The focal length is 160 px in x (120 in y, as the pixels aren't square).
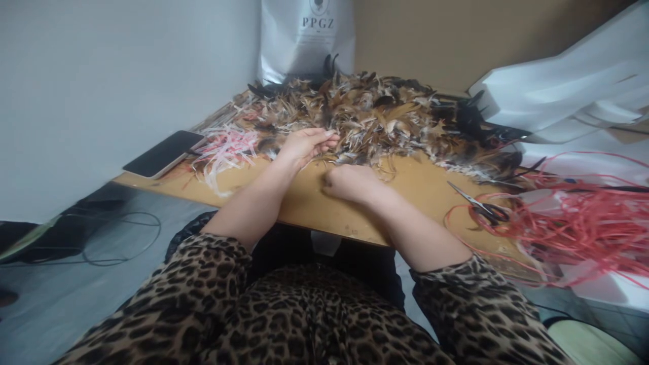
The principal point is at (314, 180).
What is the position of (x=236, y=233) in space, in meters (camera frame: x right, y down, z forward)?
(-0.114, 0.103, 0.233)

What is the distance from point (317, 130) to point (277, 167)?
0.123 metres

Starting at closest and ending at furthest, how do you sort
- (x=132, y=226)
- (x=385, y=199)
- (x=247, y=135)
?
(x=385, y=199) < (x=247, y=135) < (x=132, y=226)

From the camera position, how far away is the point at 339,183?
0.252 m

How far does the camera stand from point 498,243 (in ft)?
0.986

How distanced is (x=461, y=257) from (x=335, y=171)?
0.724 ft

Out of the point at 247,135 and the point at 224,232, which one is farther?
the point at 247,135

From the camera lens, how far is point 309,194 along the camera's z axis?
333 millimetres

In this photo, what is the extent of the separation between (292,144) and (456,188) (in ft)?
1.268

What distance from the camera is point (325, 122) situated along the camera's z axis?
293mm

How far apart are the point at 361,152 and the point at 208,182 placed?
35.0 centimetres

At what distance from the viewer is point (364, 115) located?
35.5cm

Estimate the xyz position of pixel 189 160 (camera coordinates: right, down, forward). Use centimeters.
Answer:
(-27.1, -6.0, 34.6)

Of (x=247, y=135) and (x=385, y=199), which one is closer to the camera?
(x=385, y=199)

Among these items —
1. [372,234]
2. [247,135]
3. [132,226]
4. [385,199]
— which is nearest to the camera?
[385,199]

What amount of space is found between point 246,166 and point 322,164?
0.174 m

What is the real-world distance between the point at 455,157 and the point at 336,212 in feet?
1.110

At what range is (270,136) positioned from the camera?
0.388 metres

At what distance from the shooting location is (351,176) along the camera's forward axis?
0.256 metres

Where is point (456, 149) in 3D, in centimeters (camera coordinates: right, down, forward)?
(33.5, -10.0, 37.7)

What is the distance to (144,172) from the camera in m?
0.336

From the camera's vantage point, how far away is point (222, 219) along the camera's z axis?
23.2 cm
